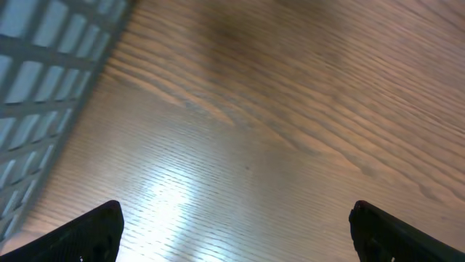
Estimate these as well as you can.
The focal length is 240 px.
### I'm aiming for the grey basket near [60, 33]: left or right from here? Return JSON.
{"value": "left"}

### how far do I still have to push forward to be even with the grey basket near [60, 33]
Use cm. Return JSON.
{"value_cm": 8}

